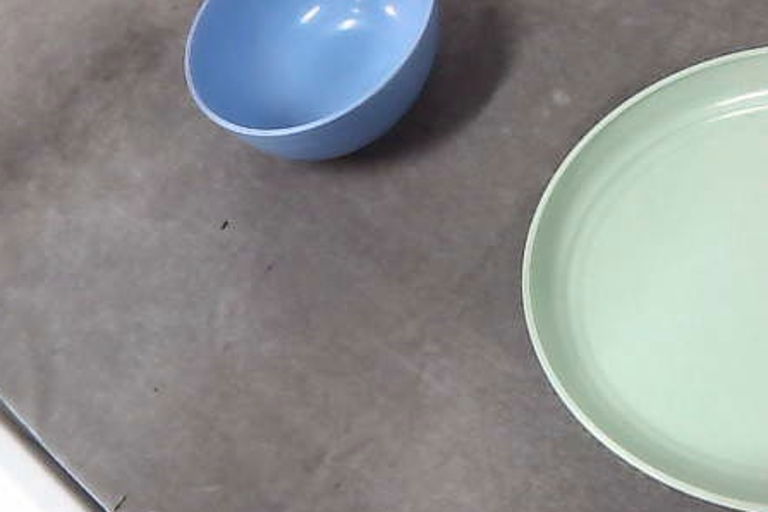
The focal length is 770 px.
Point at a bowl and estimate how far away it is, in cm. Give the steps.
Position in the image: (313, 45)
Edges: (184, 59), (433, 59)
Apparent size = 433 − 184 = 249 px
Actual size ≈ 13.3 cm
Depth = focal length × actual size / apparent size = 770 × 13.3 / 249 = 41.1 cm
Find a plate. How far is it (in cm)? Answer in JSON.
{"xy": [737, 275], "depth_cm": 32.3}
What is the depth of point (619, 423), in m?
0.311
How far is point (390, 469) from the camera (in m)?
0.345
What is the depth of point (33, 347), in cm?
44.0
